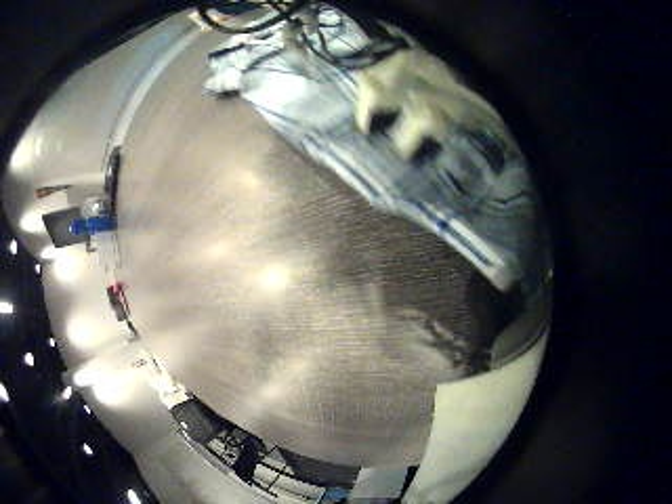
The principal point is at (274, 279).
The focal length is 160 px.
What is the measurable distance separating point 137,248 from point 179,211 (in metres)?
0.239

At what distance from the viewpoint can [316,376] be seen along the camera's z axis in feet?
0.319

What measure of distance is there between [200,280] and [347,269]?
0.128 m

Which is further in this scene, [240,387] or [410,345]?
[240,387]

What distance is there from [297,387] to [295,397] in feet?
0.052

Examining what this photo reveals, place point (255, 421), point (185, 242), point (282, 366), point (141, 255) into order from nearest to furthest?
point (282, 366), point (185, 242), point (255, 421), point (141, 255)

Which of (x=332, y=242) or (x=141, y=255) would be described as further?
(x=141, y=255)

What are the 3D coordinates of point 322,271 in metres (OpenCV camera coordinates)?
(0.025, -0.004, 0.080)

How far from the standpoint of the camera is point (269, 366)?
119 mm

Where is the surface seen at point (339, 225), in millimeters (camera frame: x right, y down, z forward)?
(32, -26, 70)

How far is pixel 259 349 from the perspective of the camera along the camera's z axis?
12.1 centimetres

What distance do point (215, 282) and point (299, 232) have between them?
86 millimetres

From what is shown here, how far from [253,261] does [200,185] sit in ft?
0.286

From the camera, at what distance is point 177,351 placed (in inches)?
9.92

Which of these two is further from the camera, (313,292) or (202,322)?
(202,322)

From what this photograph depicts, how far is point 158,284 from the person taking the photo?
221 mm

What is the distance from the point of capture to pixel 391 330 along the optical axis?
2.60 inches

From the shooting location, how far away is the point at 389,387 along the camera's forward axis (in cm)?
7.0

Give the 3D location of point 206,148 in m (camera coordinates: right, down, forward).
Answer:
(-0.058, -0.115, 0.104)

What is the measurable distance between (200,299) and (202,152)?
0.142 metres

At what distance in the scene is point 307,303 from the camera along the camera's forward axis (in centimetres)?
8.9

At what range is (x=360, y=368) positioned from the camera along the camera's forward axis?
7.9cm

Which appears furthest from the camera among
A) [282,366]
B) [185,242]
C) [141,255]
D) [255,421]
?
[141,255]
